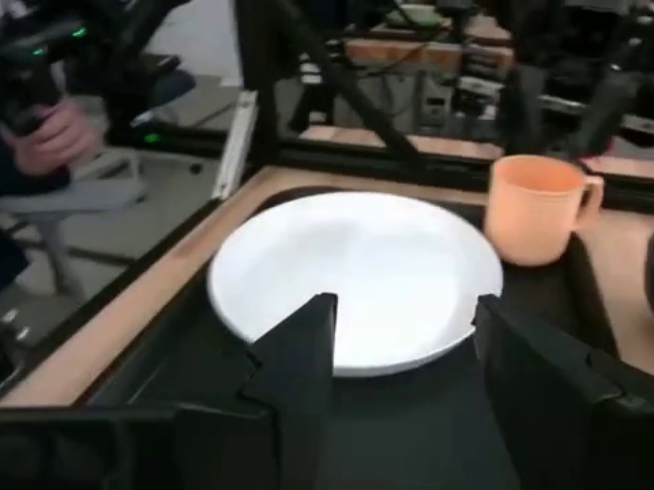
If the goal is to get the mug at pixel 533,215 farther from the photo's vertical midline, should I tap its left or right side? Format: JSON Answer: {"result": "left"}
Would pushing the mug at pixel 533,215 toward the gripper mean moving it leftward in the camera's view? Format: JSON Answer: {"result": "yes"}
